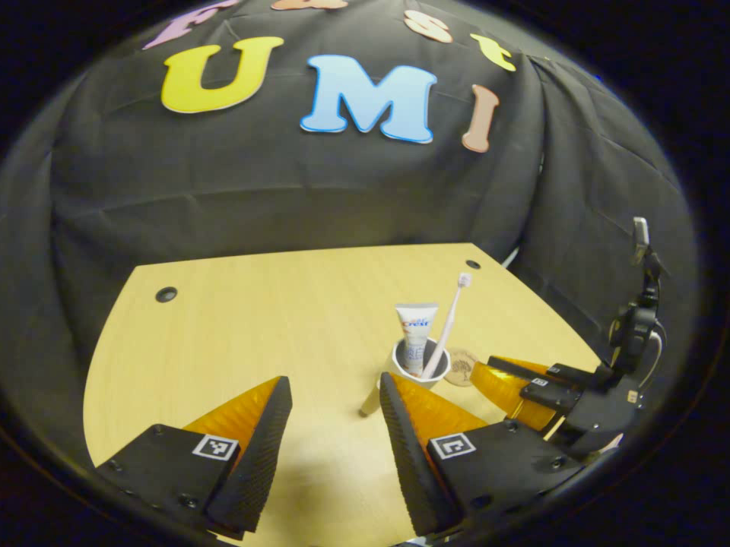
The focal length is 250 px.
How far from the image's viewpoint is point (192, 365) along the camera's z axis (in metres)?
0.33

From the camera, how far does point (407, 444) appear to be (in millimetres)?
72

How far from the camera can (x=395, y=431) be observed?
0.09 metres

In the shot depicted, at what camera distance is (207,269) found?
1.916 ft

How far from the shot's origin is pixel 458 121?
2.131ft

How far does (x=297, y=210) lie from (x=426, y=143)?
1.599ft

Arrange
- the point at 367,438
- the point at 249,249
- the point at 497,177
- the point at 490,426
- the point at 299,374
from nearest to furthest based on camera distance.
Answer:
the point at 490,426
the point at 367,438
the point at 299,374
the point at 249,249
the point at 497,177

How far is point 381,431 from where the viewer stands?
30.1 centimetres

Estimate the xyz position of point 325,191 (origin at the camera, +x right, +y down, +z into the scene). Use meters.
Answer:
(-0.113, -0.279, 0.677)

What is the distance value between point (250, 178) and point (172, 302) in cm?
43.0

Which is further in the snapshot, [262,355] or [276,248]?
[276,248]

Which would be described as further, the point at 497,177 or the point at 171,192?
the point at 497,177

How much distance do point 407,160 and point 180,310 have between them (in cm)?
79.9

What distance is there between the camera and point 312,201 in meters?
0.68

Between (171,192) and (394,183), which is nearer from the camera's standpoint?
(171,192)

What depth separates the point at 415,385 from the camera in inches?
4.98

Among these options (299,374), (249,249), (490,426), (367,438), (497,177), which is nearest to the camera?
(490,426)

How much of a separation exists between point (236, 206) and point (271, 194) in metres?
0.11

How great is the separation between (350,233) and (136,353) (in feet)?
2.37

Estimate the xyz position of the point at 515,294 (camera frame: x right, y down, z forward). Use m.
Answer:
(0.509, 0.075, 0.705)

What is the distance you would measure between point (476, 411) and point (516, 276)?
0.85 metres

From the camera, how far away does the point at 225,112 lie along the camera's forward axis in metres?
0.43

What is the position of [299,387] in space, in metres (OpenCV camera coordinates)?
(-0.102, 0.213, 0.350)
